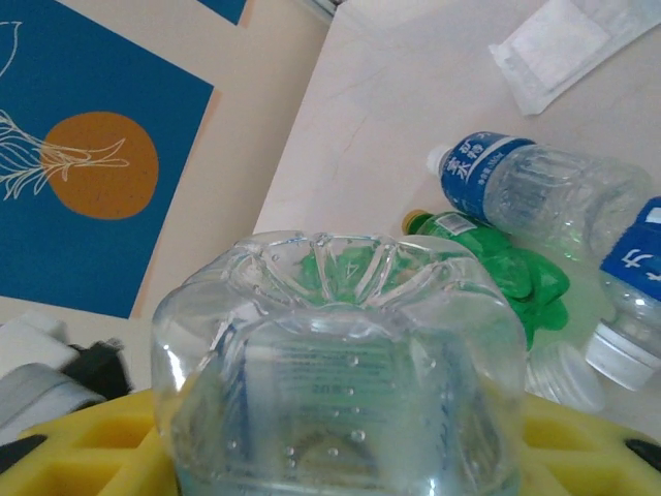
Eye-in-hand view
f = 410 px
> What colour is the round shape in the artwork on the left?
The round shape is orange-brown.
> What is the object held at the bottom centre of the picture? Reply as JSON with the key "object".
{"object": "clear plastic bottle"}
> Which one is farther, camera-wise: the spot at (455, 129) or the crushed green bottle seen at (497, 268)?
spot at (455, 129)
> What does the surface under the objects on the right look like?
It is a smooth, pale, whitish surface with faint marks.
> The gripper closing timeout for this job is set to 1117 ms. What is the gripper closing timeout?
1117 ms
> how far apart the spot at (553, 122) and the crushed green bottle seen at (497, 268)
Give it in millimetres. Just the number.
148
